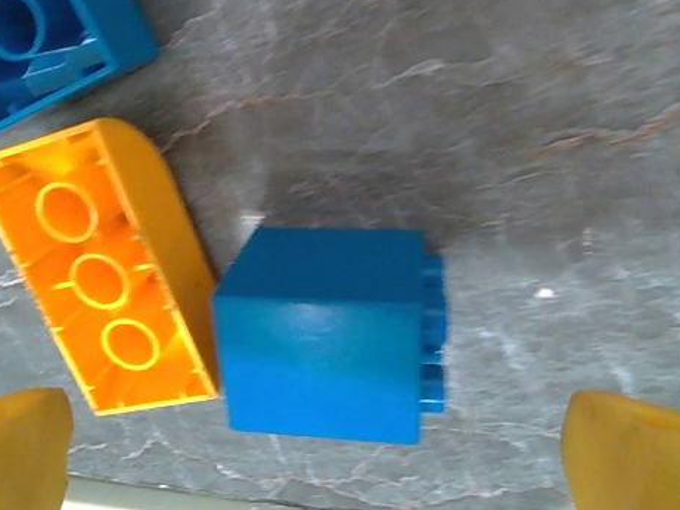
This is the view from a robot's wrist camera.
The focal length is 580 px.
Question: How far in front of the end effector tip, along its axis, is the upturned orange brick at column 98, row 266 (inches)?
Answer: 1.4 inches.

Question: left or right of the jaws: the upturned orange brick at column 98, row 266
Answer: Left.

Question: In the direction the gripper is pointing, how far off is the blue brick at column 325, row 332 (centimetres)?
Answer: 1.5 centimetres.

